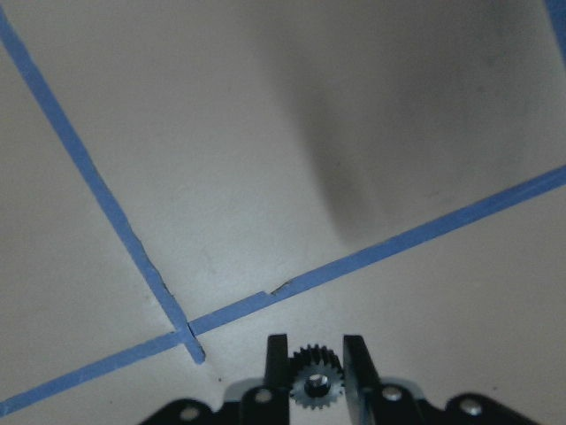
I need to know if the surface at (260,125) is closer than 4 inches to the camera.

no

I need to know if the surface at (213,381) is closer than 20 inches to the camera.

yes

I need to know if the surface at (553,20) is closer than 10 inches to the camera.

yes

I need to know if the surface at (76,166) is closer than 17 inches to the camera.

yes

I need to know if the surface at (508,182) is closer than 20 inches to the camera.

yes

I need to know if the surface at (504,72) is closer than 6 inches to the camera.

no

